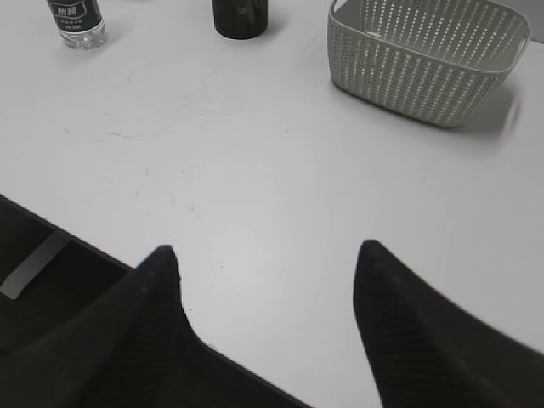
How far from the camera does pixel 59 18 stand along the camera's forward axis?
533 mm

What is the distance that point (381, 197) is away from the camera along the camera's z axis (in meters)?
0.420

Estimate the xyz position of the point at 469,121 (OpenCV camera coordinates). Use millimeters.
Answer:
(229, -77, 492)

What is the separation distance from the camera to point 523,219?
0.407m

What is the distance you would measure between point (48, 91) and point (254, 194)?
0.296 m

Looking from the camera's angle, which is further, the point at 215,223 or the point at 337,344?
the point at 215,223

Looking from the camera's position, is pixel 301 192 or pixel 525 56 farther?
pixel 525 56

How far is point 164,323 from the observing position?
10.4 cm

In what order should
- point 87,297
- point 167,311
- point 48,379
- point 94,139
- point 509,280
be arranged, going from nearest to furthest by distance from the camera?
1. point 48,379
2. point 167,311
3. point 509,280
4. point 94,139
5. point 87,297

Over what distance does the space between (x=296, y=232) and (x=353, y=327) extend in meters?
0.099

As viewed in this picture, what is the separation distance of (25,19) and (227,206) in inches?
17.71

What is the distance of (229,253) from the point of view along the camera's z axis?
378mm

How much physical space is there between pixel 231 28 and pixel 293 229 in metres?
0.328

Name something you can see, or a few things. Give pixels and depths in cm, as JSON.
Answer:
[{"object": "basket", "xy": [425, 68], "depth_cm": 42.7}]

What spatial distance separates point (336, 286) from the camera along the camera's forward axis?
0.360m

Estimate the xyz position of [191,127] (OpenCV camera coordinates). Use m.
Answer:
(-0.094, -0.070, 0.478)

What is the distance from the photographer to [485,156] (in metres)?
0.458

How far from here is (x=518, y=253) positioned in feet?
1.259
